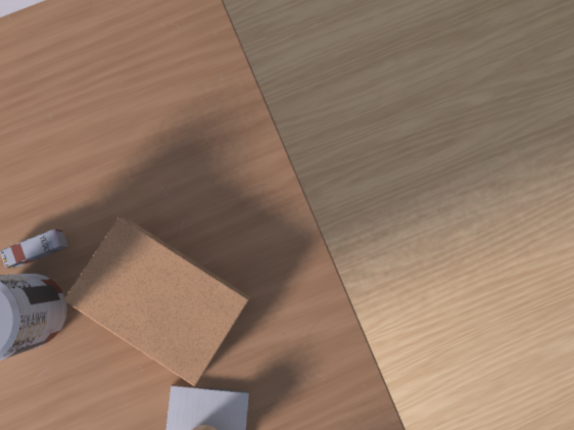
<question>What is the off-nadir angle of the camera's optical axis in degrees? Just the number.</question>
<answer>6</answer>
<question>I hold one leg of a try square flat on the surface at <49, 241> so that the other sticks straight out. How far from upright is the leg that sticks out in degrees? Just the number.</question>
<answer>0</answer>
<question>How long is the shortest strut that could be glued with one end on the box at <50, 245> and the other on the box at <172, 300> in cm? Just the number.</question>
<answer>3.9</answer>
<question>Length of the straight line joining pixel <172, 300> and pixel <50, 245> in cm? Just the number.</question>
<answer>13.8</answer>
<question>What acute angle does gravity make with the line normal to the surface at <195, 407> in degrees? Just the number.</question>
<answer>0</answer>
